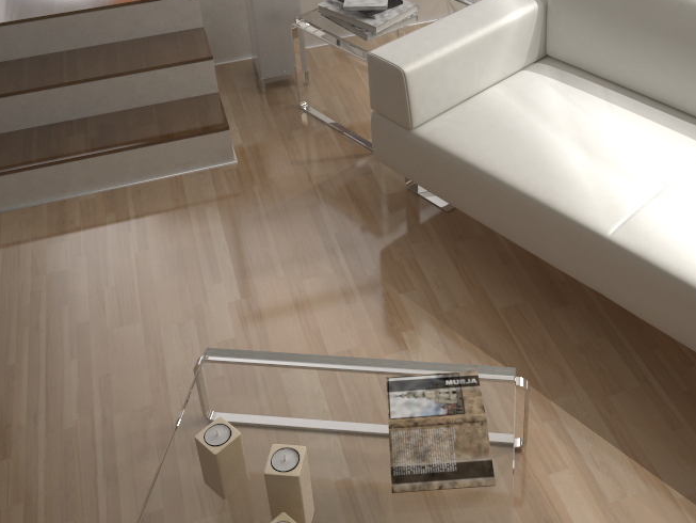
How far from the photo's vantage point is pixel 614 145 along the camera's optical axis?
8.37ft

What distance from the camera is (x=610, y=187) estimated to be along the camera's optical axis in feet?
7.93

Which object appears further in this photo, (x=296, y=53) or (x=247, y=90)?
(x=247, y=90)

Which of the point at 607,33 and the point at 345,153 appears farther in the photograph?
the point at 345,153

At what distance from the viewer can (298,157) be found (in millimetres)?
3325

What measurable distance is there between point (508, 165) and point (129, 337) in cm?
115

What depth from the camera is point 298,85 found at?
3511 mm

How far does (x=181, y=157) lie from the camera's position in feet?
10.7

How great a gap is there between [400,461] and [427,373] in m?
0.27

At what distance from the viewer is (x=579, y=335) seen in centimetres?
259

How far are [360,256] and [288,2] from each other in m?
1.14

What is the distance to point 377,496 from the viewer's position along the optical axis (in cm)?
197

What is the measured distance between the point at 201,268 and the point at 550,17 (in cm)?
135

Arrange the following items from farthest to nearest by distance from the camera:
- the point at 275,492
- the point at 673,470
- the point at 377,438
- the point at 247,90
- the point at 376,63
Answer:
the point at 247,90, the point at 376,63, the point at 673,470, the point at 377,438, the point at 275,492

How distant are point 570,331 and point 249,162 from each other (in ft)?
4.30

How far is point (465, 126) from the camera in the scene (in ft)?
8.84

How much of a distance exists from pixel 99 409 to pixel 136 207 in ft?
2.76

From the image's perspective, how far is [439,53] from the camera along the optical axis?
268 cm

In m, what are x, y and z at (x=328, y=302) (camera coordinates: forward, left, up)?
(2.76, 0.05, -0.11)

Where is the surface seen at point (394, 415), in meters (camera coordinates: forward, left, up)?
(2.05, -0.10, -0.32)

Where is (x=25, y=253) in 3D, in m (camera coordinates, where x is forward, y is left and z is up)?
(3.03, 1.01, 0.03)

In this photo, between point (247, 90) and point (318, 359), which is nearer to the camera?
point (318, 359)

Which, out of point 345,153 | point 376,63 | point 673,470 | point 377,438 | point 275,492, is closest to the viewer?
point 275,492
